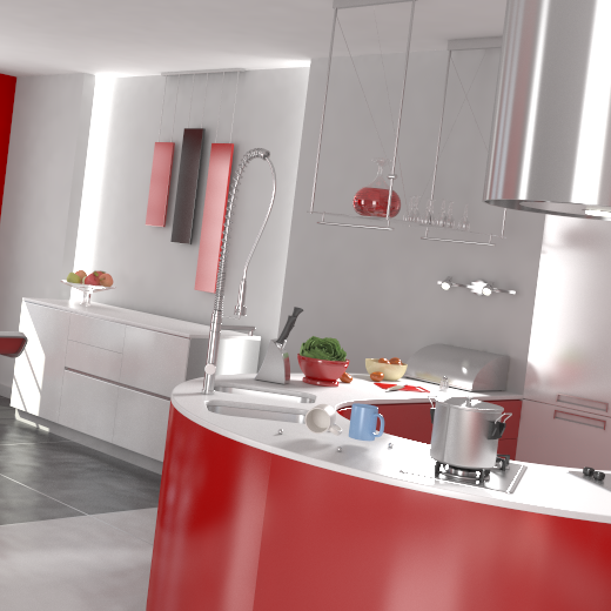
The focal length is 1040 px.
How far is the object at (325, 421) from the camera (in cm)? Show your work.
Edges: (306, 413), (340, 433)
Physical span ≈ 12.1 cm
Span in the image = √((340 − 306)² + (433 − 413)²) = 39 px
Depth = focal length × physical span / span in the image = 1040 × 12.1 / 39 = 322.7 cm
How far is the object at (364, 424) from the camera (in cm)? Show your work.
Edges: (366, 403), (366, 440)
Physical span ≈ 11.3 cm
Span in the image = 440 − 403 = 37 px
Depth = focal length × physical span / span in the image = 1040 × 11.3 / 37 = 317.6 cm
